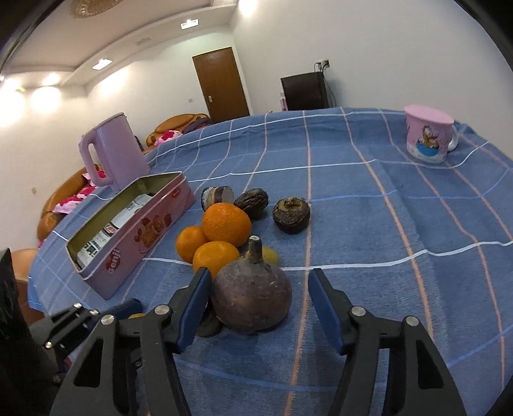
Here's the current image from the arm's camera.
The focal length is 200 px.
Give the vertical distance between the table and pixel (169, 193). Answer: 38 mm
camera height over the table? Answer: 126 mm
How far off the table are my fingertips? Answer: 20 mm
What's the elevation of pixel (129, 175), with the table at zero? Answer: 33 mm
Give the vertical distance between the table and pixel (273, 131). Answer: 29 mm
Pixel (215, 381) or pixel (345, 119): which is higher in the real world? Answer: pixel (345, 119)
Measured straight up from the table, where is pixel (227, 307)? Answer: 35 mm
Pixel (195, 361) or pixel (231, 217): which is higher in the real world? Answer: pixel (231, 217)
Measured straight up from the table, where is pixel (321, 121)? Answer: 39 mm
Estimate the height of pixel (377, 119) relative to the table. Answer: 41 mm
